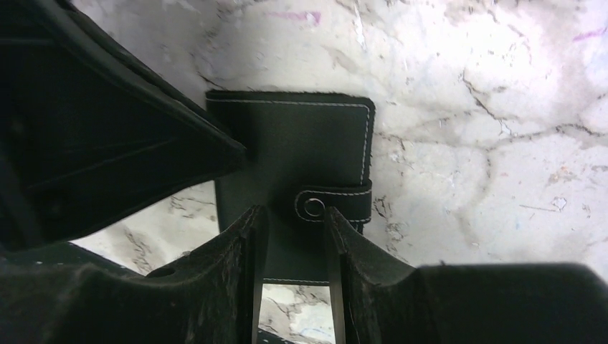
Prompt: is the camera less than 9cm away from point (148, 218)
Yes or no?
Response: No

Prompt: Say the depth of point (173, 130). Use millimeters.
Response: The depth is 116mm.

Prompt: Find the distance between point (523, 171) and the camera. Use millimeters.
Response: Estimated at 149mm.

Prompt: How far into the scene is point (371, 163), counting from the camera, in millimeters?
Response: It's roughly 160mm from the lens.

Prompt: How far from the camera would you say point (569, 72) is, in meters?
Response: Estimated at 0.131m.

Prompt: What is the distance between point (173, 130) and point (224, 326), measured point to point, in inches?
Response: Close to 2.9in.

